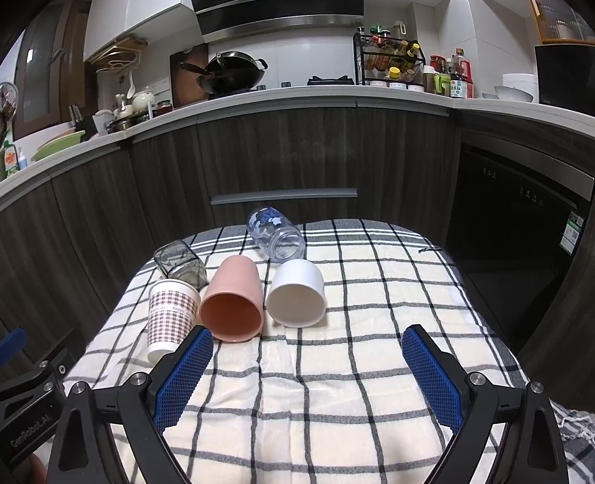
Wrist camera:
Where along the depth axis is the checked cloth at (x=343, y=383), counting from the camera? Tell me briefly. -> In this image, the depth of the checked cloth at (x=343, y=383) is roughly 20.7 centimeters.
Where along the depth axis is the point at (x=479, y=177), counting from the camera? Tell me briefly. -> In this image, the depth of the point at (x=479, y=177) is roughly 61.2 centimeters.
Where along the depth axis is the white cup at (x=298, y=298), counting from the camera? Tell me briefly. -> In this image, the depth of the white cup at (x=298, y=298) is roughly 26.1 centimeters.
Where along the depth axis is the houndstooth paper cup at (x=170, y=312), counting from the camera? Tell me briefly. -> In this image, the depth of the houndstooth paper cup at (x=170, y=312) is roughly 23.5 centimeters.
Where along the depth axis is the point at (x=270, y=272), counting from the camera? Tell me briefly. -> In this image, the depth of the point at (x=270, y=272) is roughly 38.2 centimeters.
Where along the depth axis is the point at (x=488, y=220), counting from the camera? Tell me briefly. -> In this image, the depth of the point at (x=488, y=220) is roughly 59.1 centimeters.
